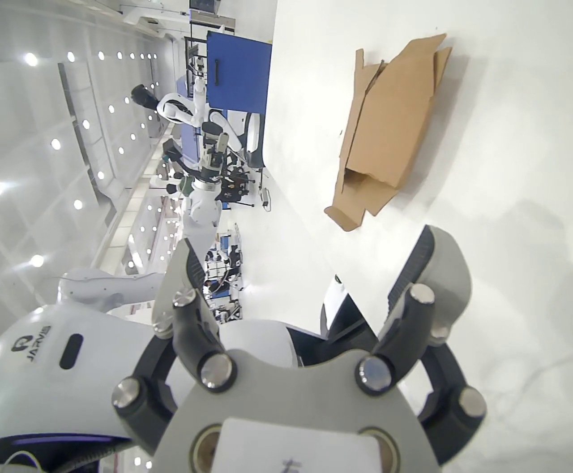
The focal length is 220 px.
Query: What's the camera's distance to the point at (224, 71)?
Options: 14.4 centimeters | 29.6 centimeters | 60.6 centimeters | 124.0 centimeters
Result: 124.0 centimeters
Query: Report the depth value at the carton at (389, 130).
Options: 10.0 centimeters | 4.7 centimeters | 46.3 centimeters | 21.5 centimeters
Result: 21.5 centimeters
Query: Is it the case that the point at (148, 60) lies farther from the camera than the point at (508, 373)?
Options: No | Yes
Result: Yes
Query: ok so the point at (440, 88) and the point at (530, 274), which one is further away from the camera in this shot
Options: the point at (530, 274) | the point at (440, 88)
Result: the point at (440, 88)
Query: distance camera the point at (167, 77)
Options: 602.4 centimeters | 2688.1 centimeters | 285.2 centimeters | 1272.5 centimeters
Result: 602.4 centimeters
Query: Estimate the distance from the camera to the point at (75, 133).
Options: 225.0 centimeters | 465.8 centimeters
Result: 465.8 centimeters
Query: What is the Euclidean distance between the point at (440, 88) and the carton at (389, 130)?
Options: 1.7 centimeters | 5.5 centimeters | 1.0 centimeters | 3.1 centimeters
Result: 5.5 centimeters
